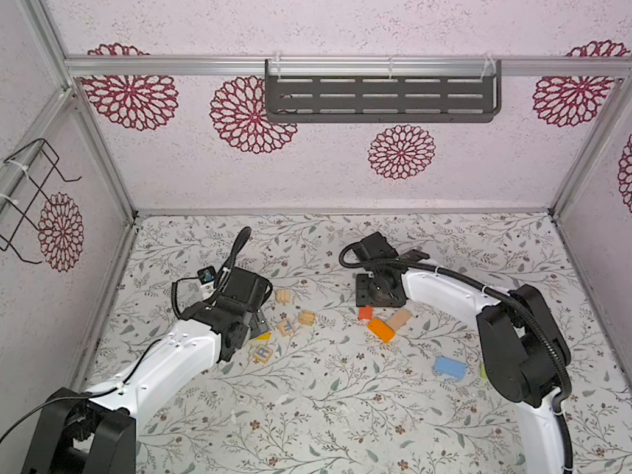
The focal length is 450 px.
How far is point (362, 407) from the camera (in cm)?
89.9
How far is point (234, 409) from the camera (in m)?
0.895
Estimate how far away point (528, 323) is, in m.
0.618
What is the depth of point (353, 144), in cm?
113.1
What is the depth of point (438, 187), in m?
1.238
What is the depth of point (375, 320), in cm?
102.4
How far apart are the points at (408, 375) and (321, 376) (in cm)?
18.2
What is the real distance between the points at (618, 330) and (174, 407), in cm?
100.1
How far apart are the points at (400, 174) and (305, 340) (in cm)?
51.7
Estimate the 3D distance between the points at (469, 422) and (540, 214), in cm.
64.8
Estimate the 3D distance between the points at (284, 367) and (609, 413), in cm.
65.2
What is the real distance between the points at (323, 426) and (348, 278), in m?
0.362
